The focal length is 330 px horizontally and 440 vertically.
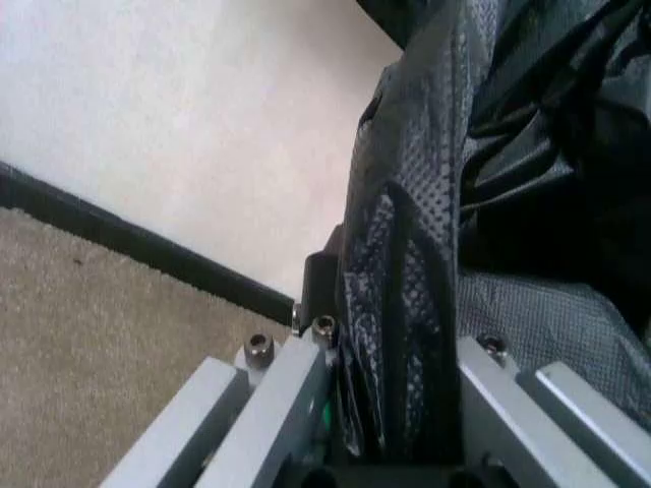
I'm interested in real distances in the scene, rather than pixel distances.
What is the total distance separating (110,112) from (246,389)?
1.218 feet

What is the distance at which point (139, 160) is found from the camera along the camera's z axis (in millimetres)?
395

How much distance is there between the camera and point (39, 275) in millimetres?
399

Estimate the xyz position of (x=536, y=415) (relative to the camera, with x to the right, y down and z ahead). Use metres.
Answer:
(0.043, 0.025, 0.066)

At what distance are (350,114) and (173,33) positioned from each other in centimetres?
19.4

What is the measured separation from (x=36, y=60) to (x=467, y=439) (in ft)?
1.41

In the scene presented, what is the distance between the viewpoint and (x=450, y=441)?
0.08 meters

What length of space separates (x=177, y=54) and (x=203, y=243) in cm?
21.8

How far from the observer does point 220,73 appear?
0.34 m

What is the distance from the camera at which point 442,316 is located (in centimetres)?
7.9

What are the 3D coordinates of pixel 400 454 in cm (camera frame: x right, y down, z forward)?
(2.0, 4.0, 8.4)

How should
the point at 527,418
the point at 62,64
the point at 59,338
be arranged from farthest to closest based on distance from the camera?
the point at 59,338 > the point at 62,64 > the point at 527,418

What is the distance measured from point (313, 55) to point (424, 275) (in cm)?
30.8

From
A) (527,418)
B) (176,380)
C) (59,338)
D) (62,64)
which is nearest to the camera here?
(527,418)

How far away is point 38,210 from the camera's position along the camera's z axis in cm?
41.7

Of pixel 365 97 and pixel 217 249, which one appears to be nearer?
pixel 365 97

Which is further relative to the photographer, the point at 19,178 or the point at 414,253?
the point at 19,178

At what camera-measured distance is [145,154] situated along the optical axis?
15.37 inches

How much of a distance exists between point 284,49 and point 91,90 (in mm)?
204

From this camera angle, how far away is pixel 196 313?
1.682 feet

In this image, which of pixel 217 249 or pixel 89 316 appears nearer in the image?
pixel 89 316

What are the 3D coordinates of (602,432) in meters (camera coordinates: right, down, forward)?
(0.055, 0.027, 0.064)

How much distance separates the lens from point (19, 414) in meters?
0.34
